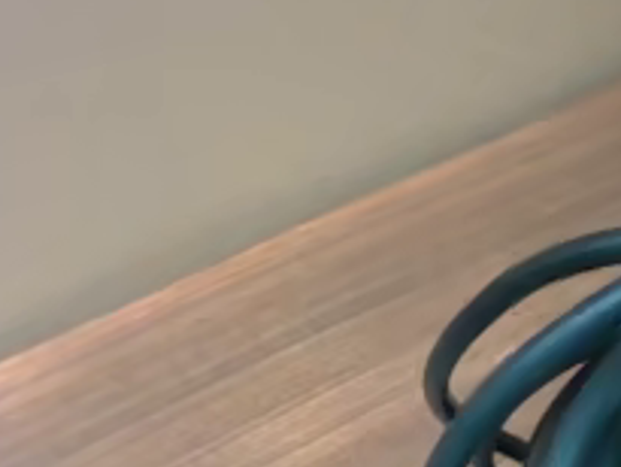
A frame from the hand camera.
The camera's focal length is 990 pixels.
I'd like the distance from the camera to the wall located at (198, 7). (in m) The depth is 0.576 metres.
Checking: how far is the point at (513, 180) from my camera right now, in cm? 63.9 centimetres or so.
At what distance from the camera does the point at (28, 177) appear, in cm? Close to 60.0 centimetres.
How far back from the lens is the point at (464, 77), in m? About 0.662 metres from the camera.
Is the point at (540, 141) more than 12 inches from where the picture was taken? yep
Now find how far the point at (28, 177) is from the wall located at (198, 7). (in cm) Close to 13.3 centimetres.
